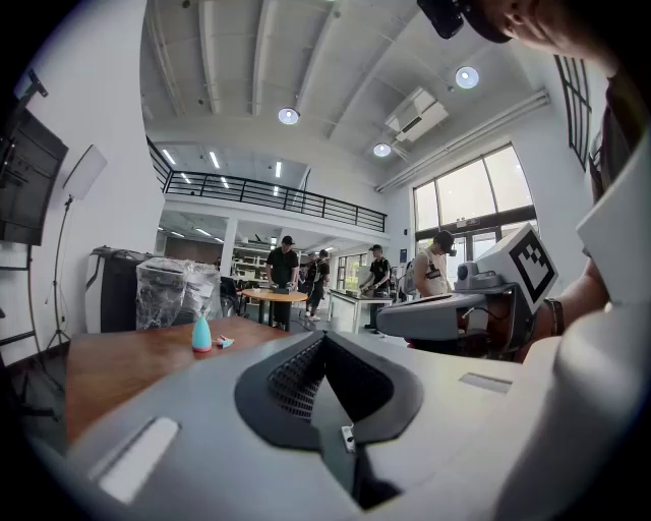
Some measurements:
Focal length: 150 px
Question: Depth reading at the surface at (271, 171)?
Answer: 4.84 metres

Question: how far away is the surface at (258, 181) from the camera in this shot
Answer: 4.07 metres

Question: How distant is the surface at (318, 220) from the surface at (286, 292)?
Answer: 2.75 metres

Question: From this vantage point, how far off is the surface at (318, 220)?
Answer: 4.43 metres

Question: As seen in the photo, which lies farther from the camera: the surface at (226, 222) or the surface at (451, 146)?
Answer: The surface at (226, 222)

